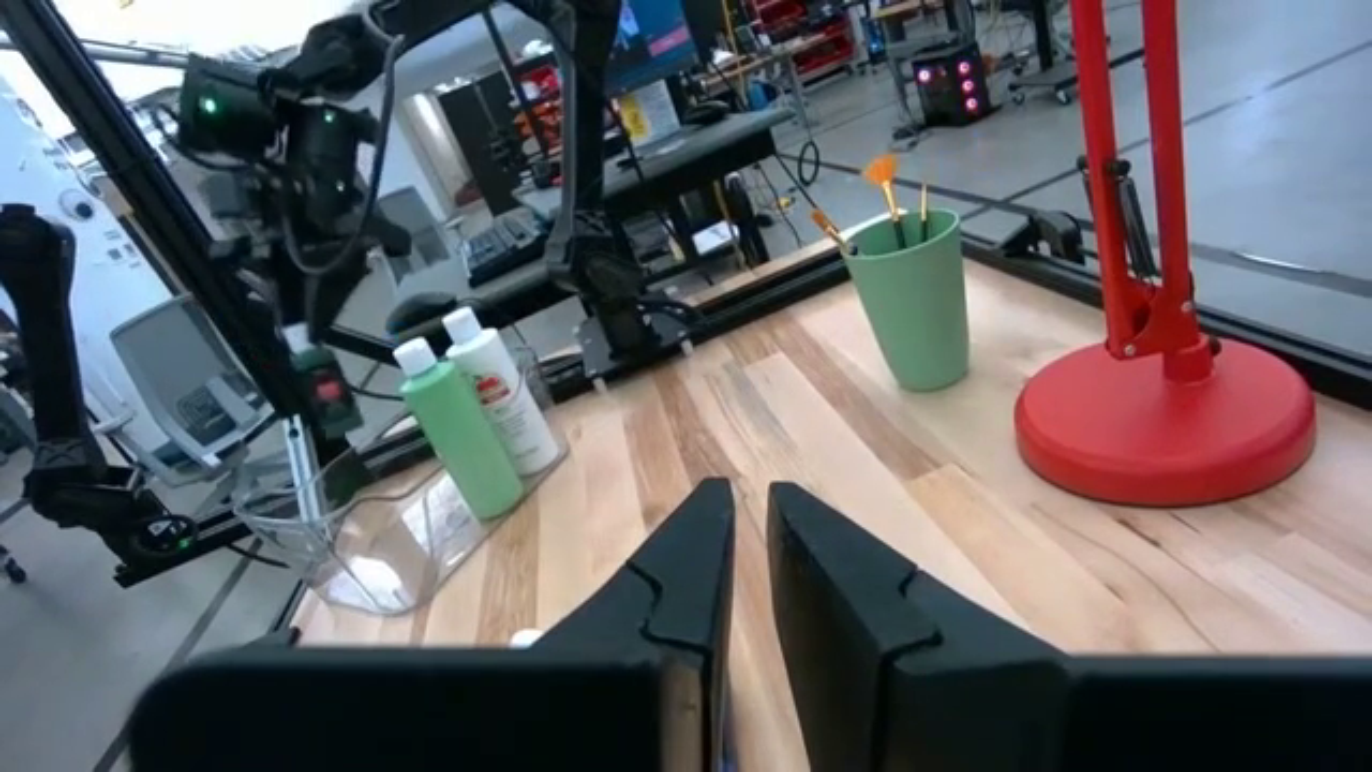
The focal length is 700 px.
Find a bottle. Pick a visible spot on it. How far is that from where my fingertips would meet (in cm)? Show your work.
Where the fingertips would meet: pixel (757, 510), depth ≈ 10.9 cm
Bottle: pixel (436, 389), depth ≈ 56.6 cm
Ahead = object depth - fingertip depth = 56.6 - 10.9 = 45.7 cm
Right of the fingertips ≈ -21.7 cm
Down from the fingertips ≈ -2.0 cm
Distance = √(ahead² + right² + down²) = √(45.7² + (-21.7)² + (-2.0)²) = 50.6 cm
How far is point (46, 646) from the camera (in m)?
2.755
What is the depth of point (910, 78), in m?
5.057
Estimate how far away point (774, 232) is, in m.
3.577
